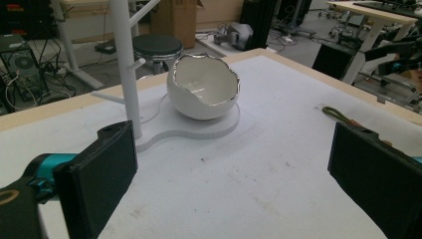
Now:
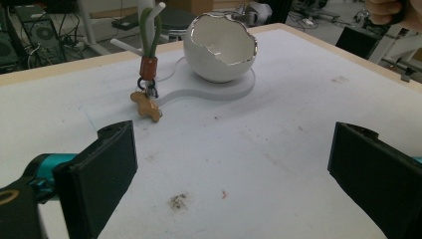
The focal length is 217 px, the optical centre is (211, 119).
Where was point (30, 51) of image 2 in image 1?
[8, 81]
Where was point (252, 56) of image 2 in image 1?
[235, 94]
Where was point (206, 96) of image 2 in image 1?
[192, 135]
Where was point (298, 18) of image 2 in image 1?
[277, 36]
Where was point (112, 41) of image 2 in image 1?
[93, 93]
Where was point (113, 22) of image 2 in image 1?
[97, 46]
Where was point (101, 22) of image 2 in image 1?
[83, 47]
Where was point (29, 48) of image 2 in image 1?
[7, 77]
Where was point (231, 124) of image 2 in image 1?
[218, 166]
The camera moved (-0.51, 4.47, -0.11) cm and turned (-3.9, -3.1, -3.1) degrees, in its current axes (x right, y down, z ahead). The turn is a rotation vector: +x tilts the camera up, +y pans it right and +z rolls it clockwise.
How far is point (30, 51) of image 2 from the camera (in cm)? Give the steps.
Match in image 1: (8, 81)
Lens distortion: small
Corrected for the turn = (8, 81) rotated by (3.9, 3.1, 3.1) degrees = (29, 57)
Disparity in y = 57 - 51 = 6 px, too small to triangulate
Depth ≈ 136.6 cm
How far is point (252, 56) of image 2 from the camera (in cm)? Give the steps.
Match in image 1: (235, 94)
Lens distortion: small
Corrected for the turn = (235, 94) rotated by (3.9, 3.1, 3.1) degrees = (249, 80)
Disparity in y = 80 - 56 = 24 px
Pixels from centre = 80 - 119 = -39 px
Depth = (focal length × move down - pixels from centre × move ahead) / disparity = (217 × 4.47 - (-39) × (-0.11)) / 24 = (969.99 - 4.29) / 24 = 965.7 / 24 = 40.2 cm
